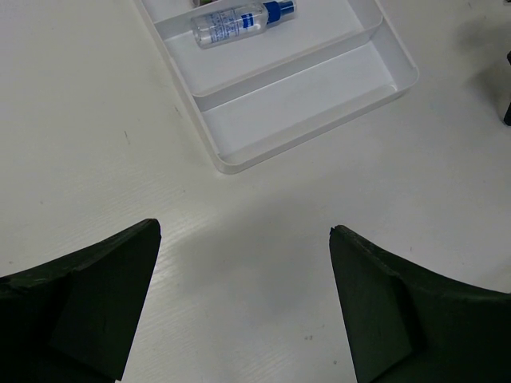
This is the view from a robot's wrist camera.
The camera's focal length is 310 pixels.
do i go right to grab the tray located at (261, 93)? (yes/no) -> yes
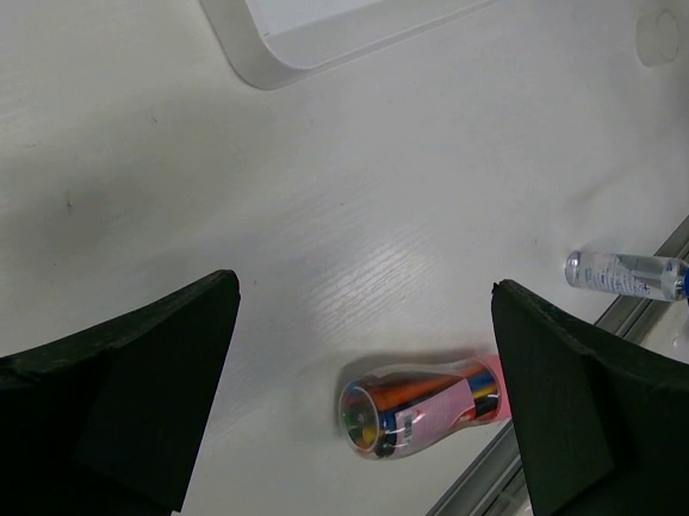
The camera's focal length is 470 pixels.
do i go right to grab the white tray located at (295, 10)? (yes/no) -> no
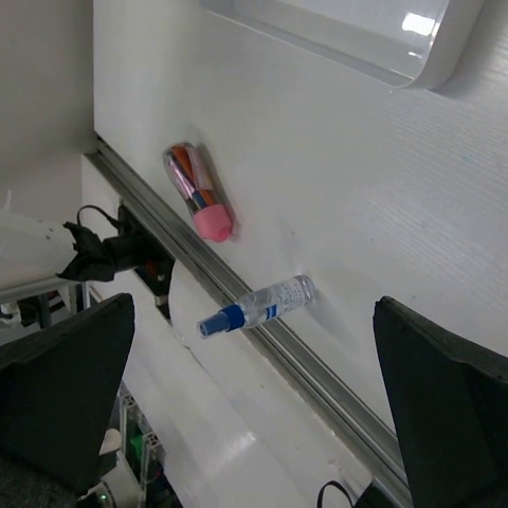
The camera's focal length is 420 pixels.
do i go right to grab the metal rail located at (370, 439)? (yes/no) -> yes
